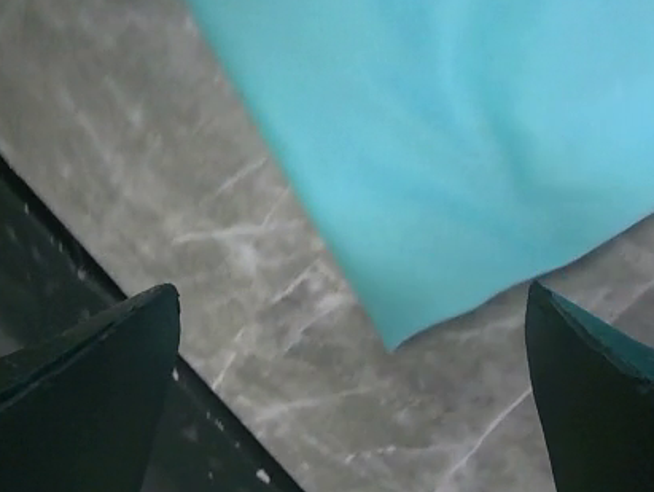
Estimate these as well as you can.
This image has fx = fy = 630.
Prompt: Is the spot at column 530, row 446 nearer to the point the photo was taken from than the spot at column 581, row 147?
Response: nope

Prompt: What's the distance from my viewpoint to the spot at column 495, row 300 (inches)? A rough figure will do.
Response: 8 in

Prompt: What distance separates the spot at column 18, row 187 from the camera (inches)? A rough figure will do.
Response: 10 in

